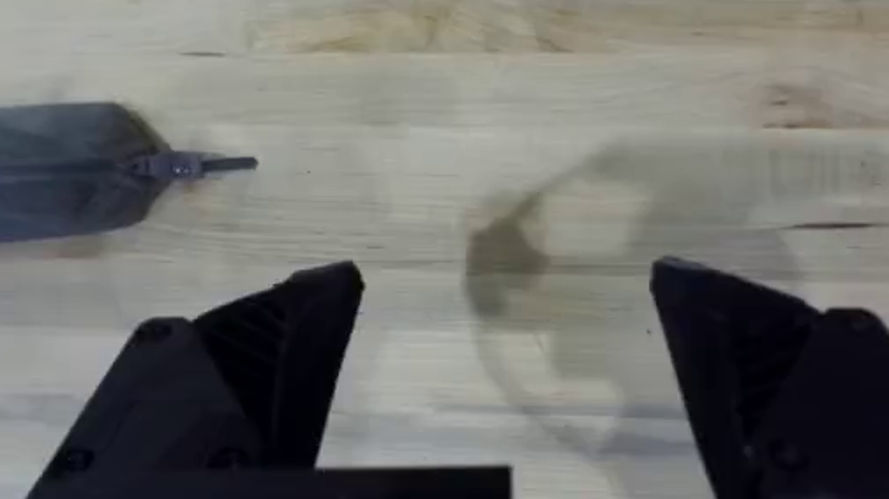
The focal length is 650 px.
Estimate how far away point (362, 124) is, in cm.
40.8
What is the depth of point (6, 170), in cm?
34.5
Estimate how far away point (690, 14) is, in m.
0.387
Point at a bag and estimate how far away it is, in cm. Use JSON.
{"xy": [44, 170], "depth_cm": 35.2}
